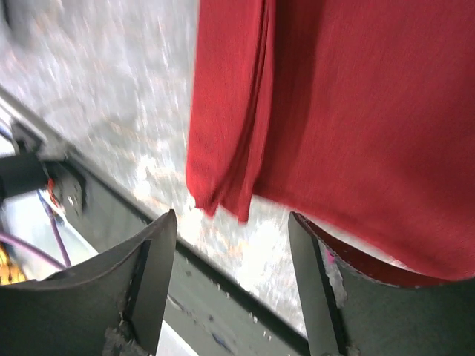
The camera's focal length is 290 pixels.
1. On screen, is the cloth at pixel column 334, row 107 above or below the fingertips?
In the photo, the cloth at pixel column 334, row 107 is above the fingertips.
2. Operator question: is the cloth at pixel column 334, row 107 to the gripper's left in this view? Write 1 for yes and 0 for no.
0
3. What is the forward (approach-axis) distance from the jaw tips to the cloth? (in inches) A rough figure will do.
Around 2 in forward.
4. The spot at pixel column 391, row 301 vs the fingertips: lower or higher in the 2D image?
The spot at pixel column 391, row 301 is lower in the 2D image.
